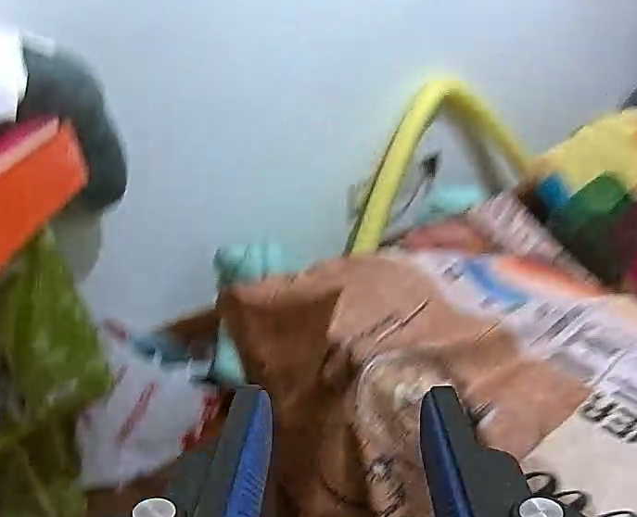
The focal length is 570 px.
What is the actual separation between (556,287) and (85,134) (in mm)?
767

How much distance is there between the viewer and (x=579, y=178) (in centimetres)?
93.9

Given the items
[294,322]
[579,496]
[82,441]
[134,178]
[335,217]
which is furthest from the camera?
[335,217]

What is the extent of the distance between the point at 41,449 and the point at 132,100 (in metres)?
0.719

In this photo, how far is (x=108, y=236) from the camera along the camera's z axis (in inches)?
48.23

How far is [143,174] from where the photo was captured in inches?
47.83

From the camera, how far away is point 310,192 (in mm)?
1465

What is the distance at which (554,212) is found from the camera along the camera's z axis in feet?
3.135

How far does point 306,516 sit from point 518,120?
1.565m

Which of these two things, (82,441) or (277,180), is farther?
(277,180)

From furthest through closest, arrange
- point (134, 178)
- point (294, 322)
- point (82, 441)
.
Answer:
point (134, 178) → point (82, 441) → point (294, 322)

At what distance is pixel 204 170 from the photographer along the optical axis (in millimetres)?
1288

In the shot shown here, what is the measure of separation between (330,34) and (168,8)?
0.409 metres

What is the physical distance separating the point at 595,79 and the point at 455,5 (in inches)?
32.22

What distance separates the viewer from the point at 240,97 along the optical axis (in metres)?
1.260

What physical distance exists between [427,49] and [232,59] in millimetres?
572

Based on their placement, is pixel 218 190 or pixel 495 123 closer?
pixel 218 190

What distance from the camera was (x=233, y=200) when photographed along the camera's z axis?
4.460 feet

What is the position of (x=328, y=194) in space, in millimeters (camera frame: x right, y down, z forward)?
(26, -169, 1497)

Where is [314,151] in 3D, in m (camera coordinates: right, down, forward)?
(-0.010, -0.268, 1.421)

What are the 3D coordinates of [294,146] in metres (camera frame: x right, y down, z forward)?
(-0.060, -0.274, 1.388)

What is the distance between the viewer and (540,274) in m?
0.749

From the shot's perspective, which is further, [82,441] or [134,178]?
[134,178]
